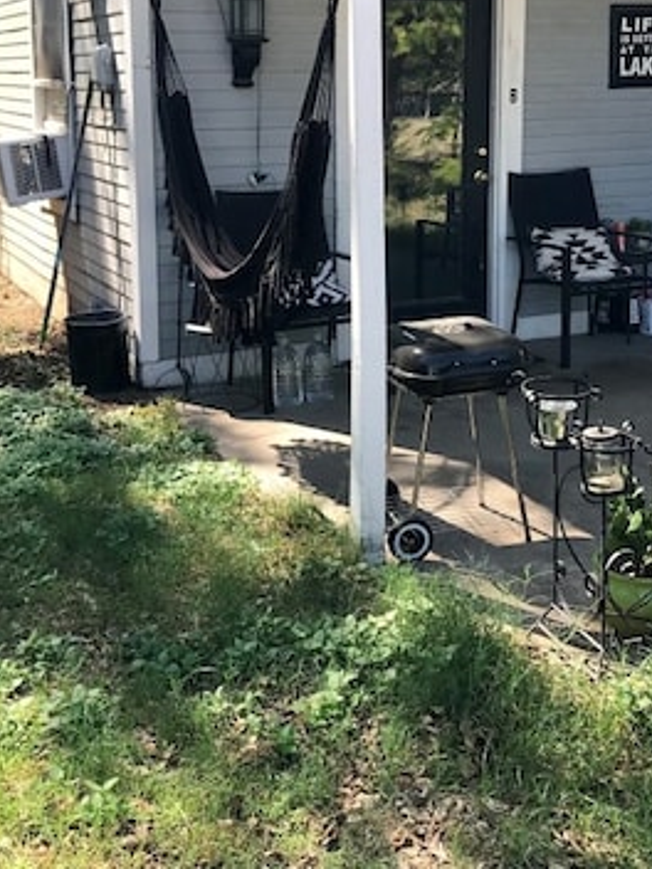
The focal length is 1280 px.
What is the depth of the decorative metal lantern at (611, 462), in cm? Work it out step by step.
Opposite edges: (607, 425), (607, 499)
Actual span ≈ 18.2 cm
Apparent span = 499 - 425 = 74 px
Depth = focal length * actual span / apparent span = 1280 * 18.2 / 74 = 314.8 cm
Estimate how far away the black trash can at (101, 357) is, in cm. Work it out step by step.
Opposite edges: (97, 309), (97, 395)
Actual span ≈ 36.6 cm
Apparent span = 395 - 309 = 86 px
Depth = focal length * actual span / apparent span = 1280 * 36.6 / 86 = 544.7 cm
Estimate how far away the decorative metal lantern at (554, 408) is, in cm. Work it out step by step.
Opposite edges: (520, 393), (600, 393)
Actual span ≈ 20.2 cm
Apparent span = 600 - 520 = 80 px
Depth = focal length * actual span / apparent span = 1280 * 20.2 / 80 = 323.2 cm
